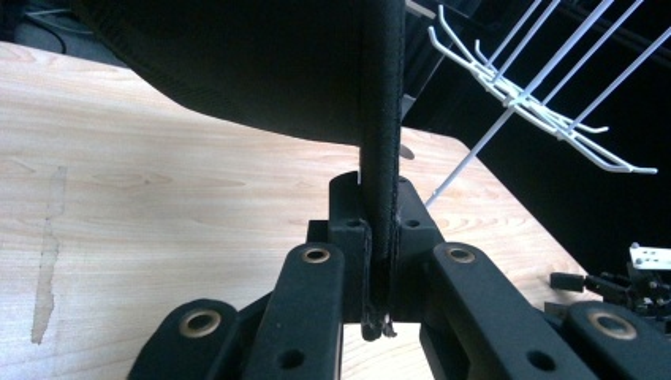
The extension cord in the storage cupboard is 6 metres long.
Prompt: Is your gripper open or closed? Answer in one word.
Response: Closed

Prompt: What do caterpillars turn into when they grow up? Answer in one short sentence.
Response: Caterpillars turn into butterflies or moths.

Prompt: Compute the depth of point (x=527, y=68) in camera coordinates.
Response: 137.9 cm.

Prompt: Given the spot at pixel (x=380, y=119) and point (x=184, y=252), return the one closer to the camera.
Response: The spot at pixel (x=380, y=119).

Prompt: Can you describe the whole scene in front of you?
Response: My black gripper is pinching a dark, fabric-like item with a curved edge above a light wood-grain tabletop. A white wire rack stands toward the upper right, and there is a dark area behind the table. Some black equipment with a pale bracket is visible at the right edge.

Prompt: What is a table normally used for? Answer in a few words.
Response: Placing things on or working at

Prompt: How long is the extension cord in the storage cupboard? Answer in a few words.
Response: 6 metres

